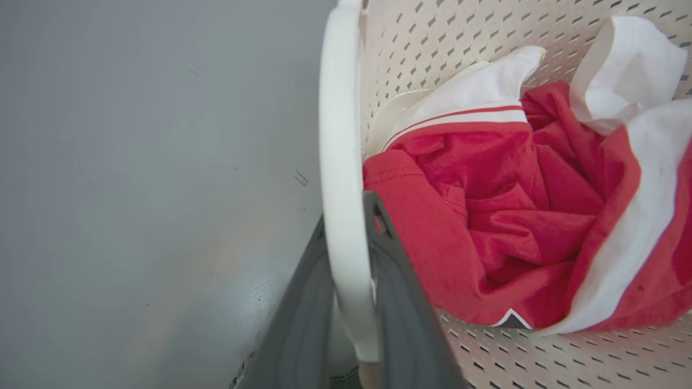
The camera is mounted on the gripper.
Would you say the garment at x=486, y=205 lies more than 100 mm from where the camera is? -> yes
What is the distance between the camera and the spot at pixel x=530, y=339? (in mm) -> roughly 159 mm
